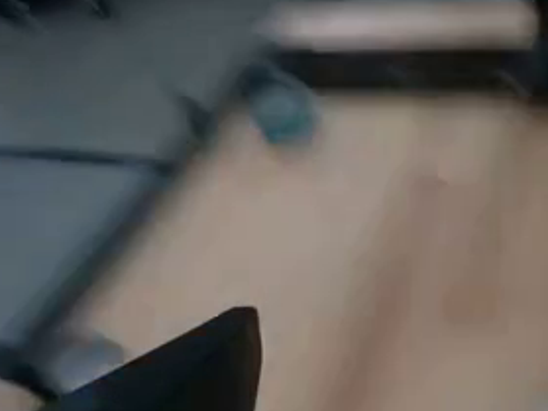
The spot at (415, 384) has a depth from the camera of 39.9 centimeters.
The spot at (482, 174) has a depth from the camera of 51.9 centimeters.
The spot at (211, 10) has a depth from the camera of 321.5 centimeters.
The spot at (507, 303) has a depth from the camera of 41.5 centimeters.
